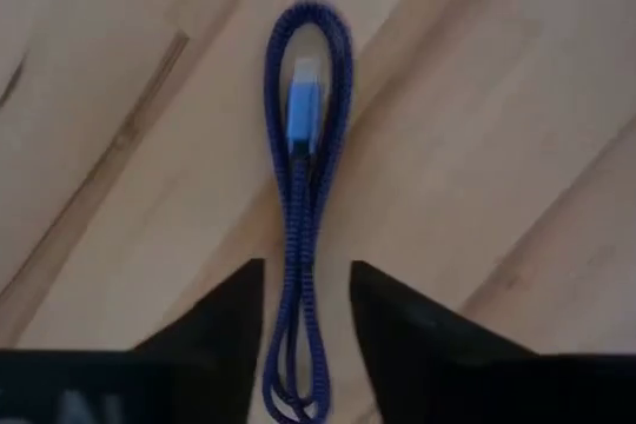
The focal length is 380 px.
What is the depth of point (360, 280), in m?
0.09
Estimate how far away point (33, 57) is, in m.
0.13
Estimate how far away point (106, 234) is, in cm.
14.4
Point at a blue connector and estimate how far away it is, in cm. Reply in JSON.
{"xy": [305, 95], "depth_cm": 12.1}
